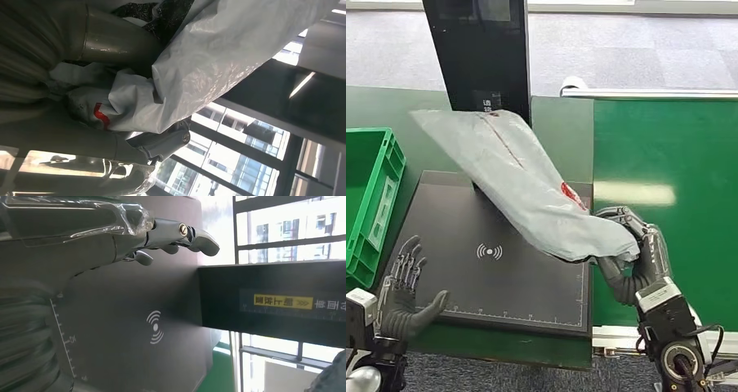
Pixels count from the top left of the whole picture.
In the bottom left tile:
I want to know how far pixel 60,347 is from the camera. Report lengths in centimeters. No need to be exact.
16 cm
